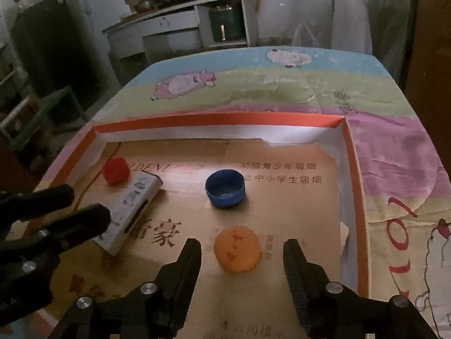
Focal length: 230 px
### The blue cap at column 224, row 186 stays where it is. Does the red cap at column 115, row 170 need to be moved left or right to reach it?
right

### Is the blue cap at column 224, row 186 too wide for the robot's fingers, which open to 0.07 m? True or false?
false

